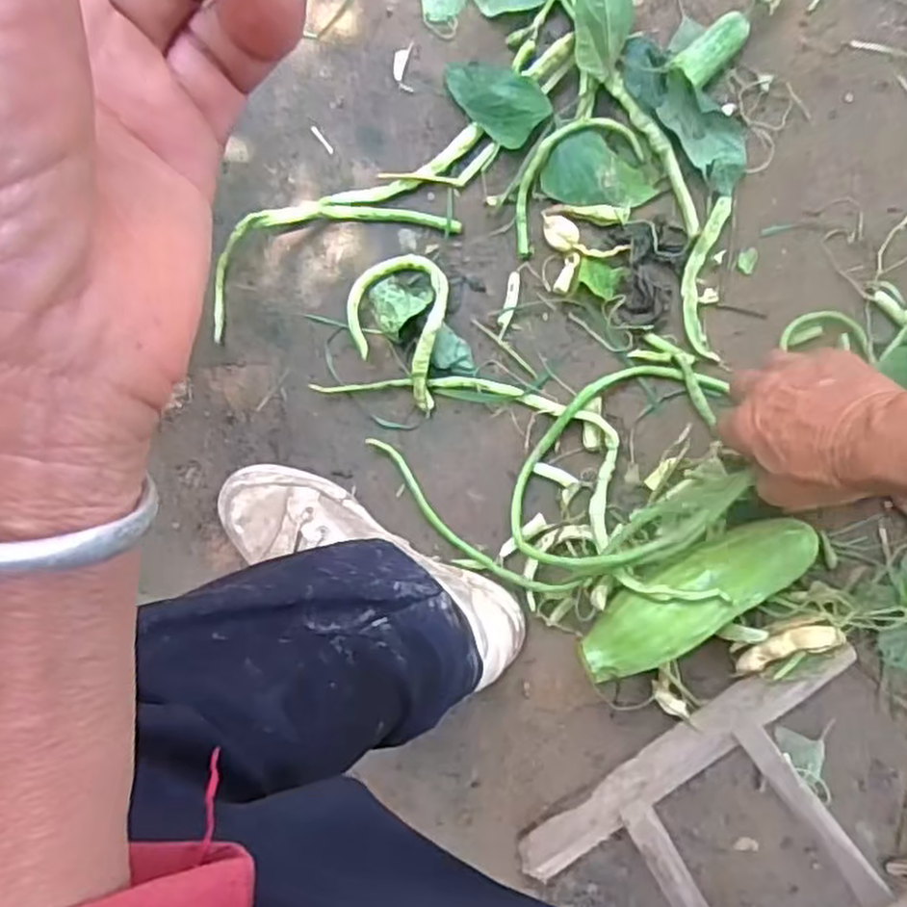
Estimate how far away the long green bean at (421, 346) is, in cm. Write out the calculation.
Endpoints: (435, 264), (416, 405)
Real size ≈ 10.1 cm
Size in pixels = √((435 - 416)² + (405 - 264)²) = 142 px
Focal length ≈ 760 px
Depth = focal length × real size / size in pixels = 760 × 10.1 / 142 = 54.1 cm
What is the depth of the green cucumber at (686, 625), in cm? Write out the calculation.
Endpoints: (584, 666), (811, 526)
Real size ≈ 18.5 cm
Size in pixels = √((811 - 584)² + (666 - 526)²) = 267 px
Depth = focal length × real size / size in pixels = 760 × 18.5 / 267 = 52.7 cm
